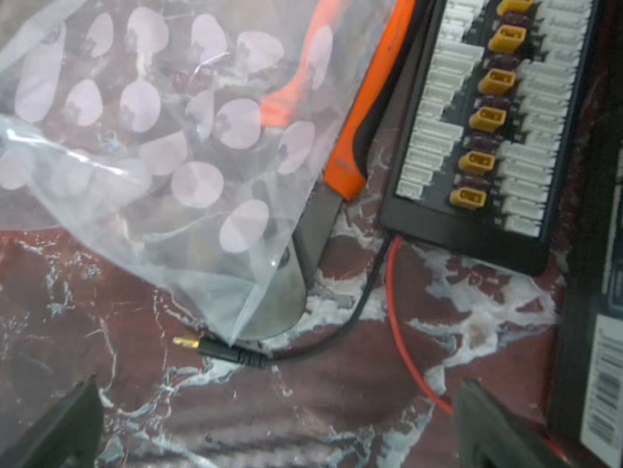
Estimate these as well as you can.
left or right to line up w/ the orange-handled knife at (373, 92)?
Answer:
right
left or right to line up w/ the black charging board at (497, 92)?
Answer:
right
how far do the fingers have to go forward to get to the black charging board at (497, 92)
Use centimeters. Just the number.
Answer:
10.0
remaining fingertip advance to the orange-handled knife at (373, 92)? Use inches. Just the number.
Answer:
4.2
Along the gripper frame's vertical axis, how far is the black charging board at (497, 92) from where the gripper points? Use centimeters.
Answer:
up by 5.1
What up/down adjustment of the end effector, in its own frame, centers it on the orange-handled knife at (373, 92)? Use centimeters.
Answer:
up by 4.9
